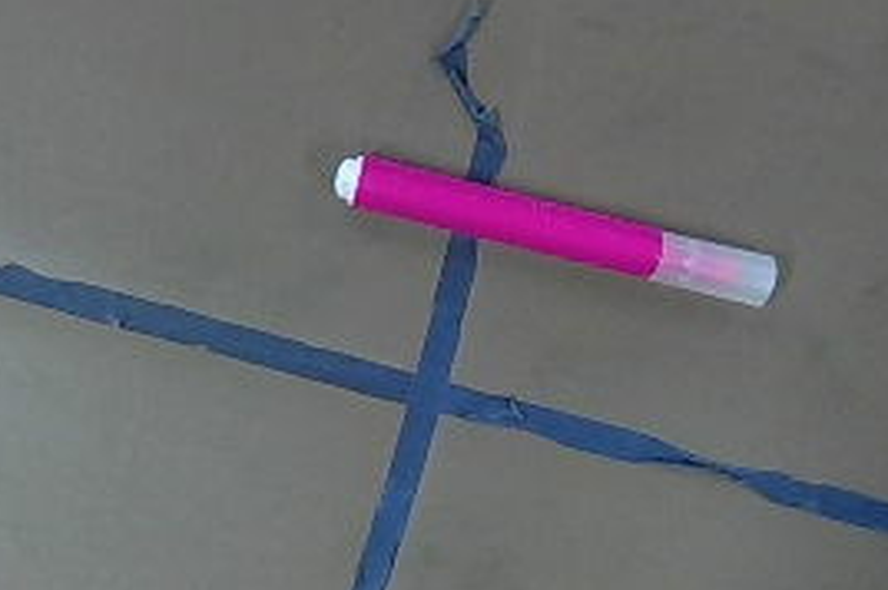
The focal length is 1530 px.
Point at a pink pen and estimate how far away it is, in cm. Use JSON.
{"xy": [379, 187], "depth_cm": 45.2}
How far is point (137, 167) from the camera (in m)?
0.458
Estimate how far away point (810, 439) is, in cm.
47.4
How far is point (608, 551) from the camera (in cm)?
47.4
